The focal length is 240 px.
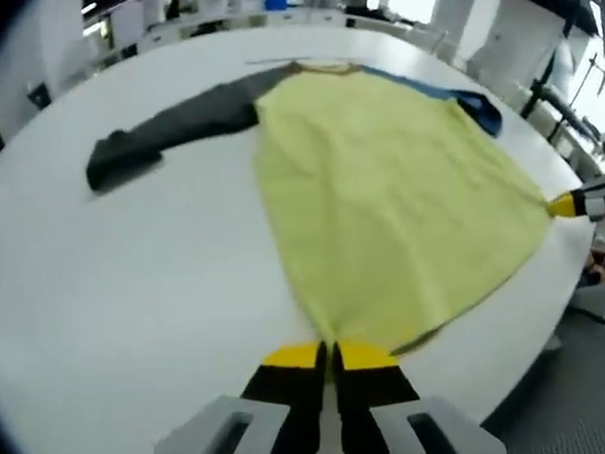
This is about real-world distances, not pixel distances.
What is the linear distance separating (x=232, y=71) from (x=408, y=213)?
1.220 ft

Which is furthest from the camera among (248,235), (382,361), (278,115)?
(278,115)

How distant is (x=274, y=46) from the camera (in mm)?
466

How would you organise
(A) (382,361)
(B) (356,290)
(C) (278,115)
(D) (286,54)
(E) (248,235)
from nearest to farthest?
(A) (382,361), (B) (356,290), (E) (248,235), (C) (278,115), (D) (286,54)

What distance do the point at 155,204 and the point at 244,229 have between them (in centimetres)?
8.2

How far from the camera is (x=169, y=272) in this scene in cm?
13.5

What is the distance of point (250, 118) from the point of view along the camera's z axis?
0.23 metres

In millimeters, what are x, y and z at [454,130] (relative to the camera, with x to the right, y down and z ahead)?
(200, -134, 261)

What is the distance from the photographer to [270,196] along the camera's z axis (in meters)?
0.17

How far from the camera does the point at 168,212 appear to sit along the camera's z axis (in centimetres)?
16.2

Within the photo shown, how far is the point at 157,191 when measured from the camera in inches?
6.87

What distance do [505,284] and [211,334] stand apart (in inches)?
8.34

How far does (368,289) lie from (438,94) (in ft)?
1.34

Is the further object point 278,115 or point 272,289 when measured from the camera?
point 278,115

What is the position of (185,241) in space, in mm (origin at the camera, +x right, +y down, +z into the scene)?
(-79, 9, 149)

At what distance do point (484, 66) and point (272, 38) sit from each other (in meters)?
4.09

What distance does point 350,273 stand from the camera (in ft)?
0.45

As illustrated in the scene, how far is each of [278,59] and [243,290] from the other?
1.433ft

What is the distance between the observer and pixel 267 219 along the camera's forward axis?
0.16m

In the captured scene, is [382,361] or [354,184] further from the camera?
[354,184]

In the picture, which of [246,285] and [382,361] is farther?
[246,285]

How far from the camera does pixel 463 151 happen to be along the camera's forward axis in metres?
0.23

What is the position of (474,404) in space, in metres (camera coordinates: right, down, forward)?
(0.102, 0.108, 0.088)
